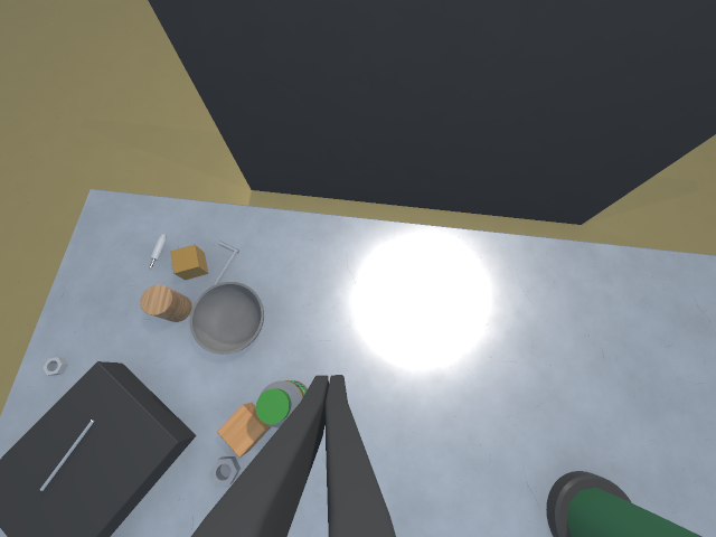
What's the z-distance of the bottle at 279,401 from the camera (meters)? Round it. Format: JSON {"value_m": 0.31}
How far is the block at 243,430 from where the picture was taken (meters)? Round it. Format: JSON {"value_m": 0.37}
hey which is further back, the hex key at 229,261 or the cylinder at 166,303
Format: JSON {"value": "hex key"}
distance from camera to the nut at 218,474 (meters)? Round it. Format: JSON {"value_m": 0.38}
How far is the bowl at 226,318 from where the picture was taken (meters)? Round it. Format: JSON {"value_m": 0.44}
What depth does the camera see the spot at 474,122 at (meters)? Round it. Format: JSON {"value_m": 0.77}
How far from the camera would you say the spot at 432,418 is (meters)? Round it. Format: JSON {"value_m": 0.41}
